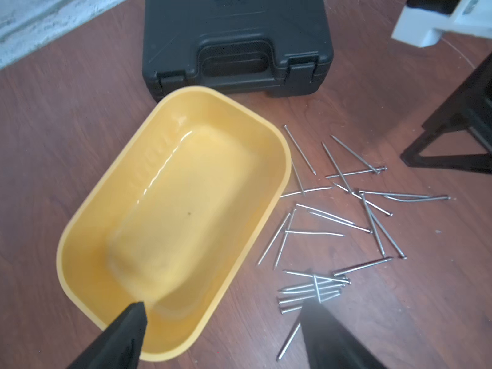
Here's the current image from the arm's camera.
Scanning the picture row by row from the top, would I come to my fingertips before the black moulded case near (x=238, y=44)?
No.

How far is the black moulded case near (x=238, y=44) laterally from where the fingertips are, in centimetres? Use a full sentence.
The lateral move that lines the hand up with the black moulded case near (x=238, y=44) is 1.6cm right.

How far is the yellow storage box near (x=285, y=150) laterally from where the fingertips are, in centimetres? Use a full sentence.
The lateral move that lines the hand up with the yellow storage box near (x=285, y=150) is 6.2cm right.

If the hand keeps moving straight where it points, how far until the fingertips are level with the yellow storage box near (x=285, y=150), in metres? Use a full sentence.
The gripper's remaining advance to be level with the yellow storage box near (x=285, y=150) is 0.142m.

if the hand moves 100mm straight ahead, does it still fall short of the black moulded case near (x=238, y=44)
Yes

